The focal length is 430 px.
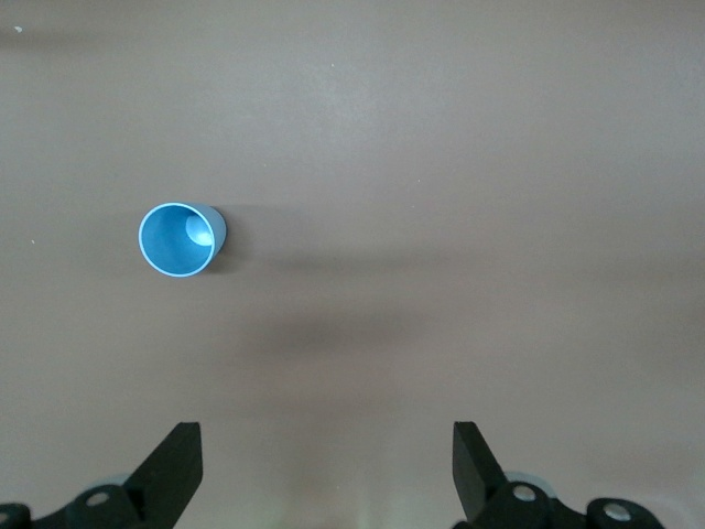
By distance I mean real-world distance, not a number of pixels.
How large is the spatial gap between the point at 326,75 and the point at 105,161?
0.274 metres

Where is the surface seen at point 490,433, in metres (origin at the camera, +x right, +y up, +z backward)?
(0.191, -0.233, -0.604)

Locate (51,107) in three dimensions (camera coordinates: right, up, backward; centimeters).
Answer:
(-34.1, 18.1, -47.4)

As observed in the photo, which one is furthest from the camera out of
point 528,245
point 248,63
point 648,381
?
point 648,381

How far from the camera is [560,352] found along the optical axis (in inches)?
22.72

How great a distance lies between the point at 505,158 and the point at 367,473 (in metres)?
0.468

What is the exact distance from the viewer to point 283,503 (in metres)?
0.619

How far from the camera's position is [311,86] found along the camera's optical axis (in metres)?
0.478

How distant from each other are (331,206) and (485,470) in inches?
16.65

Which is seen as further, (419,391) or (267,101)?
(419,391)

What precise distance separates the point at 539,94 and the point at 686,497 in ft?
2.109

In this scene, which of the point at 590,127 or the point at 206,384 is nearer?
the point at 590,127

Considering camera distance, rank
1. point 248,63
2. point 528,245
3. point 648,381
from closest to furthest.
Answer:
point 248,63, point 528,245, point 648,381

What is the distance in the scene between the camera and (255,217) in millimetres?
514

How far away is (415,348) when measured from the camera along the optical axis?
22.29 inches

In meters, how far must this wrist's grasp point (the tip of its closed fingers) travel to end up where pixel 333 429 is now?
0.456

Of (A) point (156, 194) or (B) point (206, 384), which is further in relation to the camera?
(B) point (206, 384)

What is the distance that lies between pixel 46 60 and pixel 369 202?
1.271 feet

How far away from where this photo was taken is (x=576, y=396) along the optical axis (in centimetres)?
59.5

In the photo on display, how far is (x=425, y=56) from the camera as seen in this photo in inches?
18.66

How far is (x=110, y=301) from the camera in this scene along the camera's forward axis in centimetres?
53.1

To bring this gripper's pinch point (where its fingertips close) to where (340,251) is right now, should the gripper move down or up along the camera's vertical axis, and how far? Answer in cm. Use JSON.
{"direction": "up", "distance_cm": 8.4}

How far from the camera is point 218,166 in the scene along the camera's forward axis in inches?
19.55

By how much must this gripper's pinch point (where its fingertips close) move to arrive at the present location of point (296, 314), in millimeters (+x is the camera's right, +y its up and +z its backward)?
(-65, 4, -383)

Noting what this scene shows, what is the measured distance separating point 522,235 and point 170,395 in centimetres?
50.3

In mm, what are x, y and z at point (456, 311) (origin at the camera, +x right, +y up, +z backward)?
(131, -55, -555)

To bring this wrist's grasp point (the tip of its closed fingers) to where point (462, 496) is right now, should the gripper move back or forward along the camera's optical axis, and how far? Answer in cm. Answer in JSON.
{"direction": "back", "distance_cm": 2.6}
